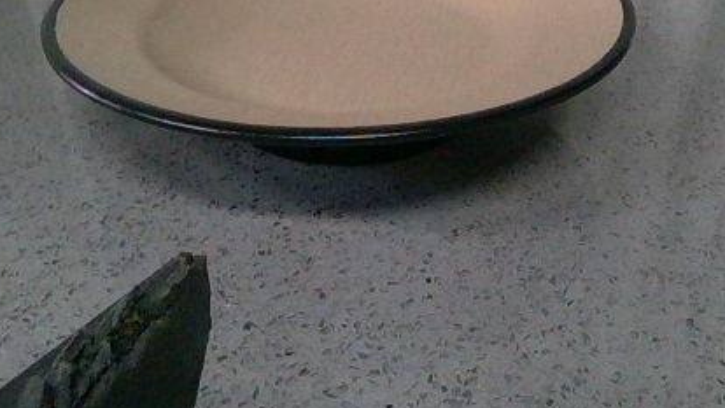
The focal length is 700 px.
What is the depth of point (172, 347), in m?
0.088
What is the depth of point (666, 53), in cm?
34.8
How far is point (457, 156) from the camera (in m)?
0.262
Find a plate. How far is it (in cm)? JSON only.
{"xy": [312, 35], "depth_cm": 31.3}
